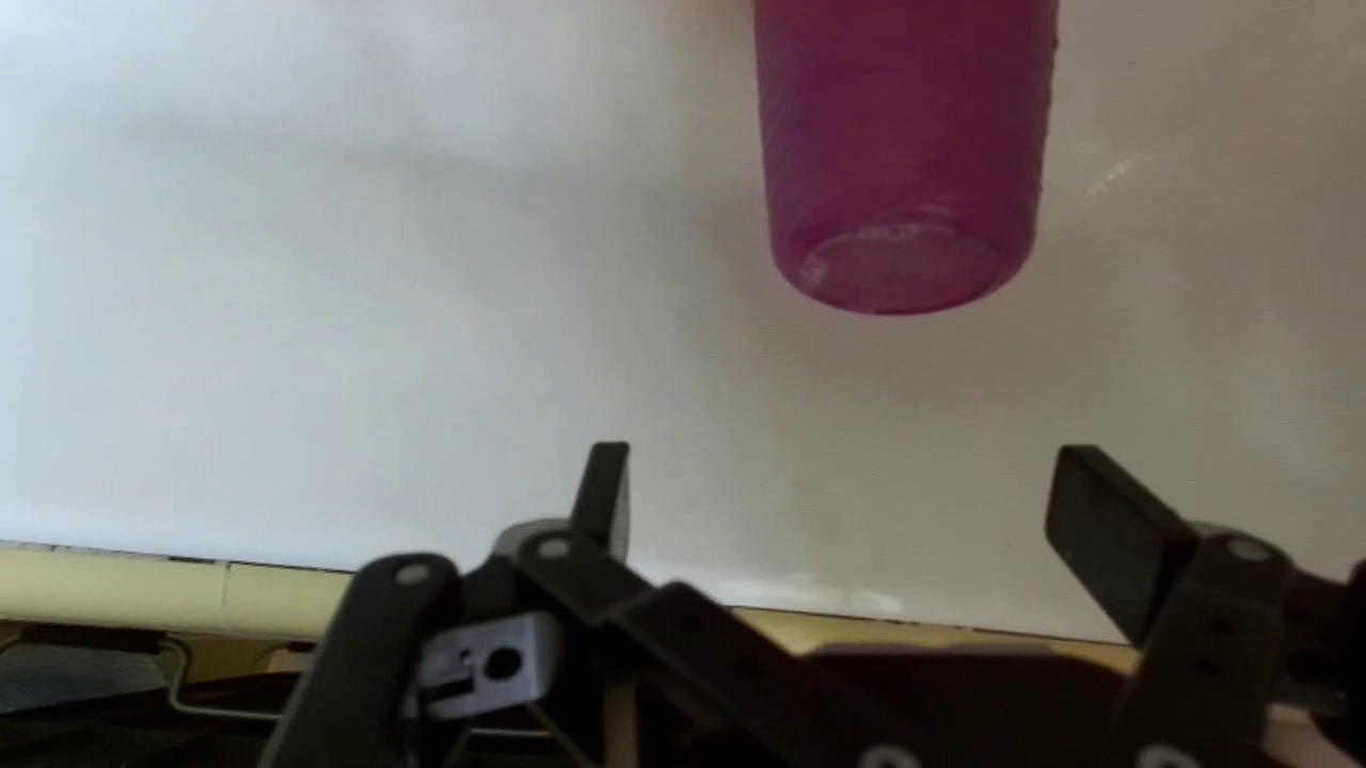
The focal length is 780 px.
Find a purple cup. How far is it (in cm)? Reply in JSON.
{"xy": [907, 155], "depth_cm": 15.3}
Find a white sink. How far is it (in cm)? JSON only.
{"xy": [321, 374], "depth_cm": 23.4}
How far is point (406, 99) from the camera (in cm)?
24.4
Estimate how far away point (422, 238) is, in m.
0.242
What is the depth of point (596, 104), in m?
0.244
